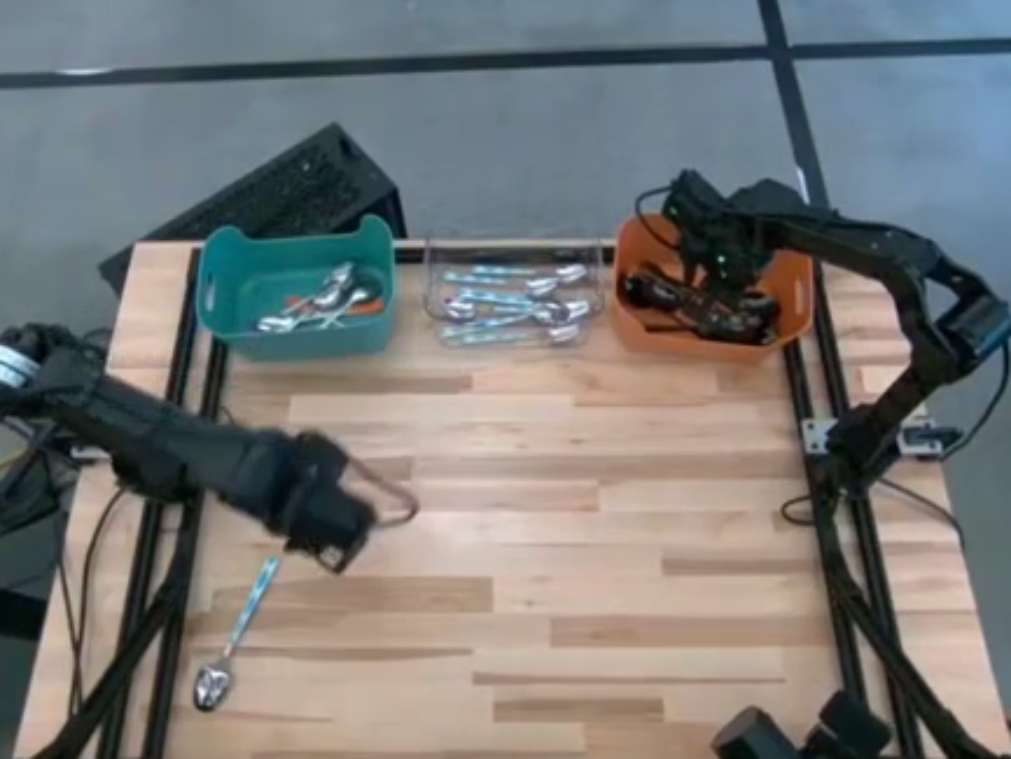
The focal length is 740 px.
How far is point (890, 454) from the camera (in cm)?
95.8
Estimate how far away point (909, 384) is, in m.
0.78
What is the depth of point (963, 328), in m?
0.68
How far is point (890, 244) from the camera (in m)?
0.72
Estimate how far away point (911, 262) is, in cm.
69.6
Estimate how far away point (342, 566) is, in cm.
79.9
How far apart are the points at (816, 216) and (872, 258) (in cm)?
8.6
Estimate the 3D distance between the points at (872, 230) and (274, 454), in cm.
61.5
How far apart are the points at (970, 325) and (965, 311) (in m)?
0.02
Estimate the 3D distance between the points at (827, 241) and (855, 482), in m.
0.34
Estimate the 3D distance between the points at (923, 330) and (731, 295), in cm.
32.2
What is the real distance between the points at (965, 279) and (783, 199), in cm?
19.6
